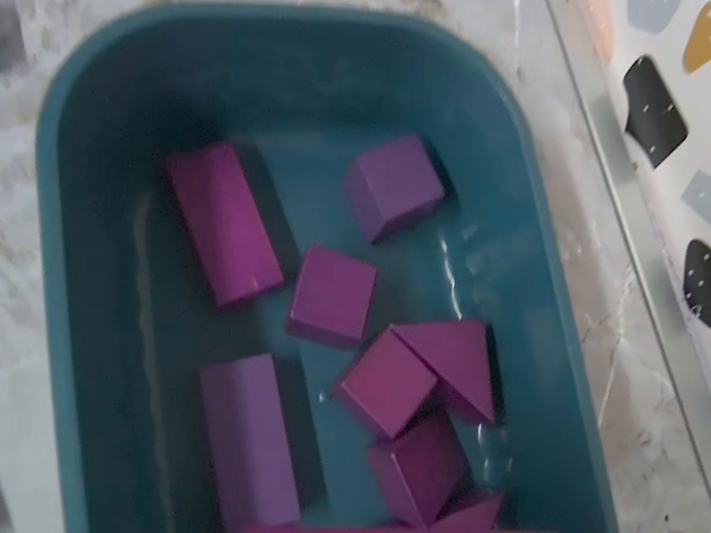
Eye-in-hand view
[INFO] the pink block @ [209, 181] span (millimetres): 59
[INFO] breadth of the pink block @ [209, 181] (millimetres): 27
